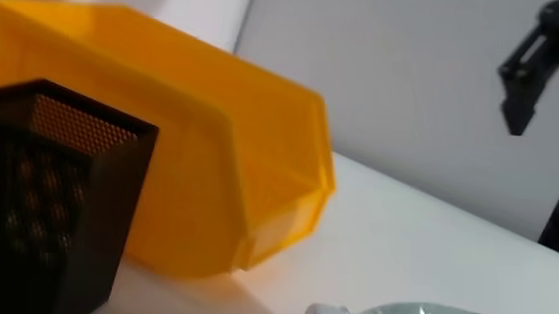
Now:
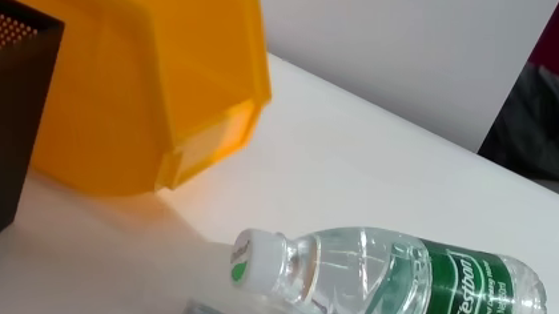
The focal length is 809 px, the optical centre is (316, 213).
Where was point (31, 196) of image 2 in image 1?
[123, 278]
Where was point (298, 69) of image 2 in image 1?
[362, 167]
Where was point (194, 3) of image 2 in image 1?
[266, 108]
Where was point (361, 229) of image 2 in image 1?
[419, 305]
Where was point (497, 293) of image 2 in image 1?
out of view
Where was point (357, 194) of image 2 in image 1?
[418, 279]
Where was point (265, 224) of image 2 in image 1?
[329, 300]
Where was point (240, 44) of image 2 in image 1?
[307, 143]
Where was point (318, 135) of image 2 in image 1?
[381, 225]
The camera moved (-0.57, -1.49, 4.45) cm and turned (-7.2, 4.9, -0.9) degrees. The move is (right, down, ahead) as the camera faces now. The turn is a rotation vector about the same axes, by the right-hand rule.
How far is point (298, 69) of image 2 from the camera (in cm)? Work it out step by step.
In image 1: (362, 167)
Lens distortion: small
Corrected for the turn = (362, 167) rotated by (7.2, -4.9, 0.9) degrees = (294, 64)
Parallax in y = 64 - 69 = -5 px, too small to triangulate
Depth ≈ 82.5 cm
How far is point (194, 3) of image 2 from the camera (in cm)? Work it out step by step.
In image 1: (266, 108)
Lens distortion: small
Corrected for the turn = (266, 108) rotated by (7.2, -4.9, 0.9) degrees = (196, -1)
Parallax in y = -1 - 3 = -4 px, too small to triangulate
Depth ≈ 51.8 cm
